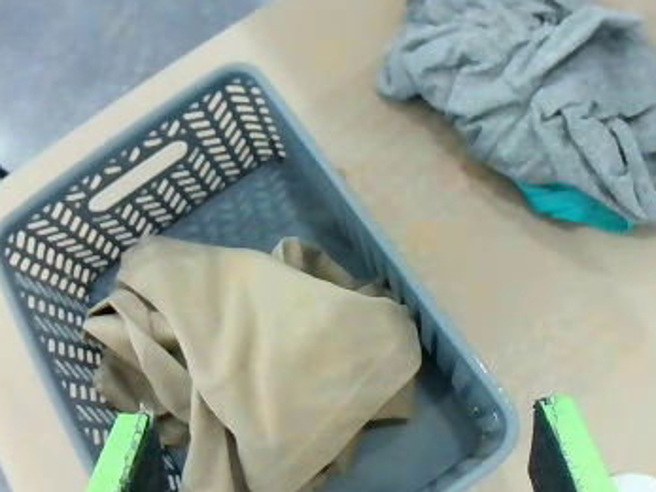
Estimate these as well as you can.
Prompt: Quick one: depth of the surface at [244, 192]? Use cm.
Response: 54.4 centimetres

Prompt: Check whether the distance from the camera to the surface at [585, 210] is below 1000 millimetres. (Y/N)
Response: Y

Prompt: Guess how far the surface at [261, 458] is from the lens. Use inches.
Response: 15.1 inches

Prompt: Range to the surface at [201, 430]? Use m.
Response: 0.389 metres

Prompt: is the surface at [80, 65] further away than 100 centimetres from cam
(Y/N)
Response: Y

